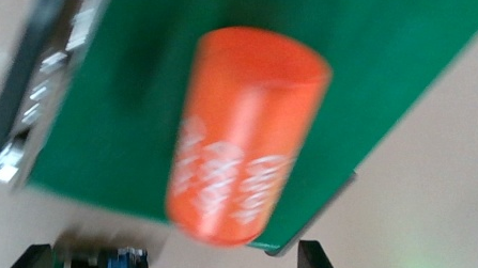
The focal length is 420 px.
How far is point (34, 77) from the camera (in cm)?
18.4
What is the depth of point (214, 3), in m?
0.156
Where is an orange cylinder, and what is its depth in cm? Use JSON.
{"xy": [259, 82], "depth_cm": 13.9}
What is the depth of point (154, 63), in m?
0.168
